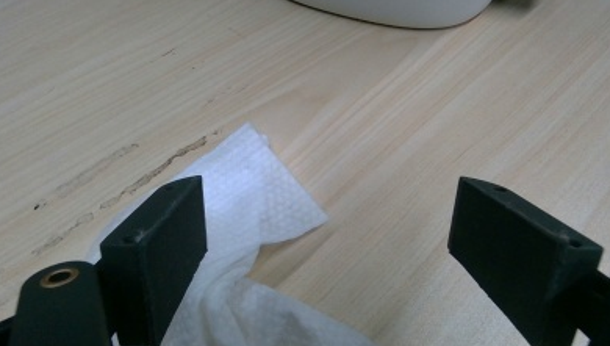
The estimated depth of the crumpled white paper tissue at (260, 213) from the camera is 147 millimetres.
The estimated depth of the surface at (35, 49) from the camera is 234 millimetres.
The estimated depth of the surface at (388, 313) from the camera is 134 millimetres.
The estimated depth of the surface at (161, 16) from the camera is 248 millimetres.
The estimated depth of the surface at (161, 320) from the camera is 72 millimetres.
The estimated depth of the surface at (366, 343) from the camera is 126 millimetres.
